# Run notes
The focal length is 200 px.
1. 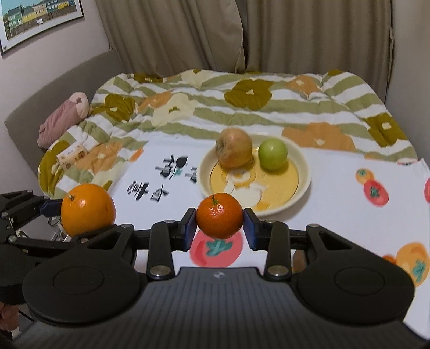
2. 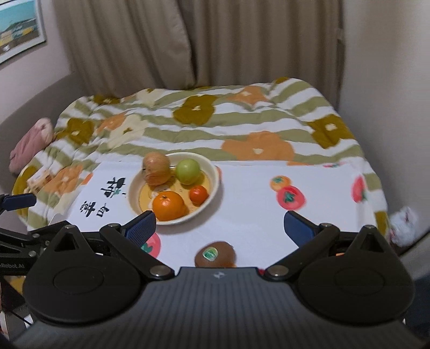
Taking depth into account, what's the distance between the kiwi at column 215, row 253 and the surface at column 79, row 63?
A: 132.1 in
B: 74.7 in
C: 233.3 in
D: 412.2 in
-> B
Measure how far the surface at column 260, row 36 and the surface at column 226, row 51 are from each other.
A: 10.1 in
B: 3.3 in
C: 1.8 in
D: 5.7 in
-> A
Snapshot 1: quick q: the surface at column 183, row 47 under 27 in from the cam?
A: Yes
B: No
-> B
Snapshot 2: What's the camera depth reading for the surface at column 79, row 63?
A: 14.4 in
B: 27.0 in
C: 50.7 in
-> C
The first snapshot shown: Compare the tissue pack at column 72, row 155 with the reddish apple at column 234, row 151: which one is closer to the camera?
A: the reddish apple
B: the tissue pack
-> A
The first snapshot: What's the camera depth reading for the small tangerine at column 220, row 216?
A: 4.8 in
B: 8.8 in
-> A
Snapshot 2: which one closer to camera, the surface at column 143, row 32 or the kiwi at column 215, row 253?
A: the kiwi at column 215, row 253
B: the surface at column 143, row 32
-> A
